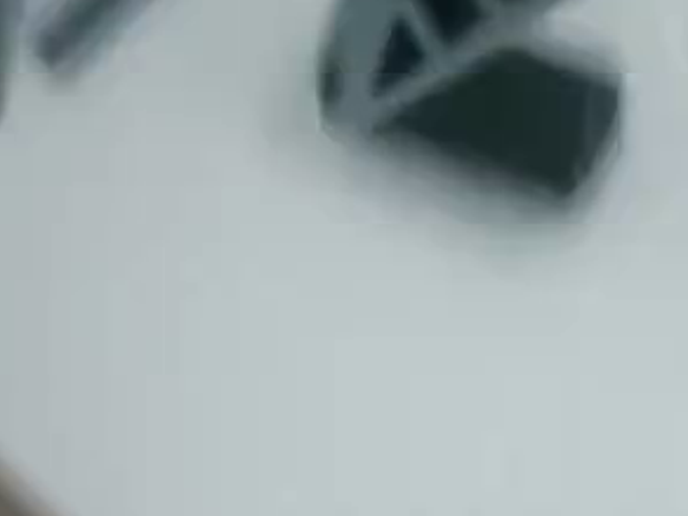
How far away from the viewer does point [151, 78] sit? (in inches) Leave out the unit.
10.7
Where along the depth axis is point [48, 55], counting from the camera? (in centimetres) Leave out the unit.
27.1
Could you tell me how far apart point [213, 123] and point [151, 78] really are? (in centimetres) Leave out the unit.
1.8
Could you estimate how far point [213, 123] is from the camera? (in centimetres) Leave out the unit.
27.2
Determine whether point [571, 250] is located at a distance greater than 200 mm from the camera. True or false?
True.
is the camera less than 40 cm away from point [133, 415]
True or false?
True.
